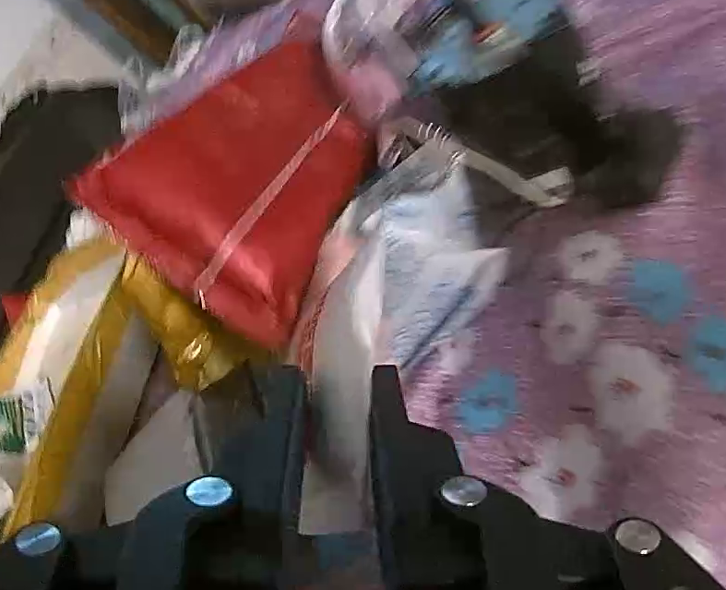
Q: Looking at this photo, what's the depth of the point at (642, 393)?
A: 12.9 cm
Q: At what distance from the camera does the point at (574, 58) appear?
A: 16.2 cm
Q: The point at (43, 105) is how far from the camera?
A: 130.1 cm
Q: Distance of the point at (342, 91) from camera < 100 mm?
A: no
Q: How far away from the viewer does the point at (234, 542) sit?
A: 7.4 cm
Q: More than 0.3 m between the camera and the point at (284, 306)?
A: no
